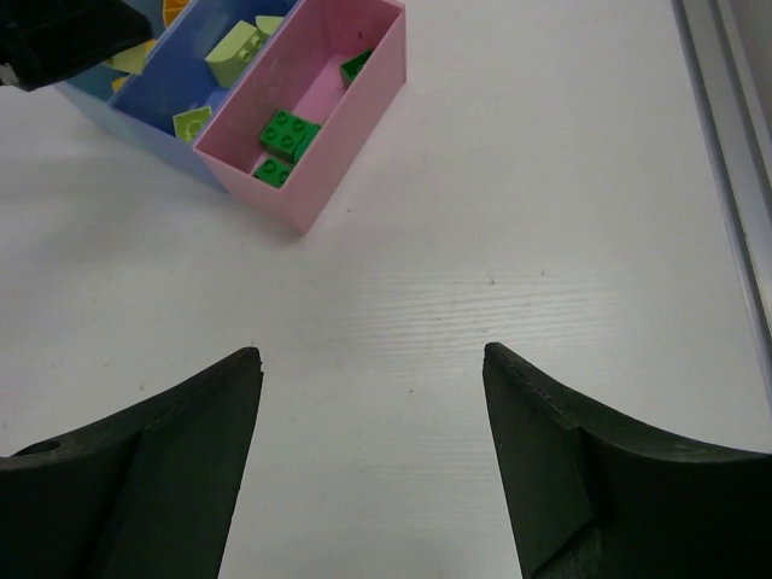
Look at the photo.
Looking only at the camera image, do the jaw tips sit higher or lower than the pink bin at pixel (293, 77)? Lower.
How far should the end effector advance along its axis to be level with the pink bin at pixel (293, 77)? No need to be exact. 12 in.
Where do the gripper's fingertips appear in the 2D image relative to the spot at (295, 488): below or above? Above.
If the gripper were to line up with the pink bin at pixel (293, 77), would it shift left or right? Left.
